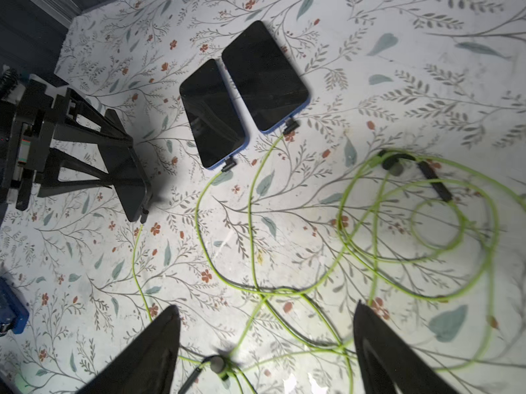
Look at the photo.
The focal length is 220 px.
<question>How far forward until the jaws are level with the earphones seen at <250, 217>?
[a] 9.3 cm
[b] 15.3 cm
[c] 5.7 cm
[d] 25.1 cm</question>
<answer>b</answer>
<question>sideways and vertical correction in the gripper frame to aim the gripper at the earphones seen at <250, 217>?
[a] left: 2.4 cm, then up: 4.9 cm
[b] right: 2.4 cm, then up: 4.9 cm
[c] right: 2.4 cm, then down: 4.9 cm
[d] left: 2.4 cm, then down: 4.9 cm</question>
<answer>d</answer>
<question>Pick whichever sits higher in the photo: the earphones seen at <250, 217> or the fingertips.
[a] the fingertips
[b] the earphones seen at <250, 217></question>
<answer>b</answer>
